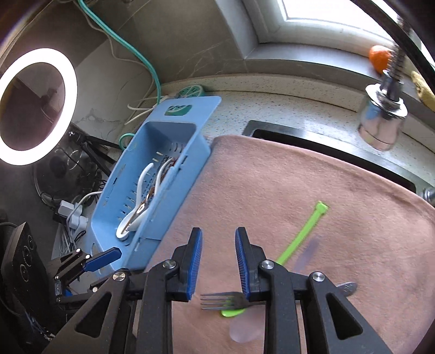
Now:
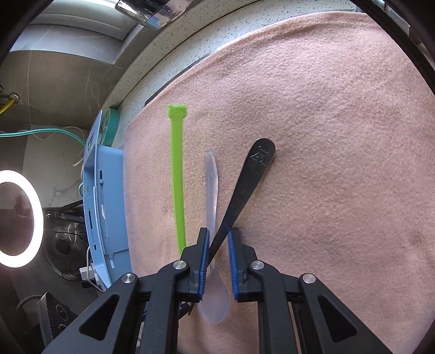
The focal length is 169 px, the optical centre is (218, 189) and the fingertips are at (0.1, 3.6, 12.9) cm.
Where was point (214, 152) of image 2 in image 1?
[320, 238]
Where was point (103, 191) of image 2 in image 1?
[176, 177]
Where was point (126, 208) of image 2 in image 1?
[188, 208]
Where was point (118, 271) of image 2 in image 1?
[137, 257]
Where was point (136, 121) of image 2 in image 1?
[251, 143]
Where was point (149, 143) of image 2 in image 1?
[262, 181]
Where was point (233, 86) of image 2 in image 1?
[352, 204]
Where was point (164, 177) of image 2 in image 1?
[265, 221]
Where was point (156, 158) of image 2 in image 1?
[264, 200]
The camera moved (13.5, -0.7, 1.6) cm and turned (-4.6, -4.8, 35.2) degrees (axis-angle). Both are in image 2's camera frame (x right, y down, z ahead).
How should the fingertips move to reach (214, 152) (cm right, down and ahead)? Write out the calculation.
Match in image 1: (320, 238)
Lens distortion: too large to triangulate
Estimated depth ≈ 13.0 cm
Right of the camera = (x - centre x) × depth / focal length = (214 - 218) × 13.0 / 169 = -0.3 cm
Down from the camera = (y - centre y) × depth / focal length = (152 - 189) × 13.0 / 169 = -2.8 cm
Offset = (right, down, depth) - fingertips = (-0.3, -2.8, 13.0) - (0.1, 3.6, 12.9) = (-0.4, -6.4, 0.1) cm
Is that point where the fingertips would close? no
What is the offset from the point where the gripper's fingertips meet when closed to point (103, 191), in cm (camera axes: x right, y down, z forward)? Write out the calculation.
Match in image 1: (176, 177)
Lens distortion: too large to triangulate
Estimated depth ≈ 21.9 cm
Right of the camera ≈ -17.9 cm
Down from the camera ≈ 0.4 cm
Offset = (right, down, depth) - fingertips = (-17.9, 0.4, 21.9) - (0.1, 3.6, 12.9) = (-18.0, -3.2, 9.0) cm
Is that point where the fingertips would close? no
